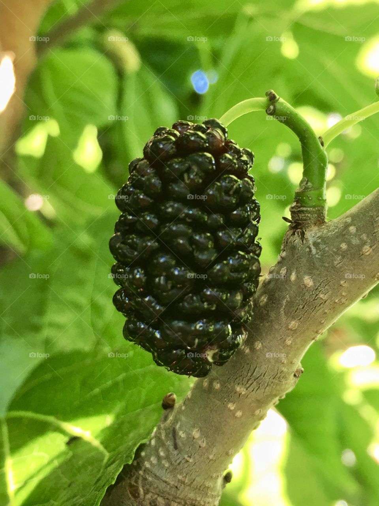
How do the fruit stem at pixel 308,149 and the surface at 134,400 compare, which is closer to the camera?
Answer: the fruit stem at pixel 308,149
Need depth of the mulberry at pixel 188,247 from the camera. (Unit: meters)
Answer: ~0.063 m
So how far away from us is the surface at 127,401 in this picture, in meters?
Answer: ~0.089 m
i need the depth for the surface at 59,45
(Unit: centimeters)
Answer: ~9.6 cm
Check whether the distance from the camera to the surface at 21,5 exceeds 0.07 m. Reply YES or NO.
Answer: YES
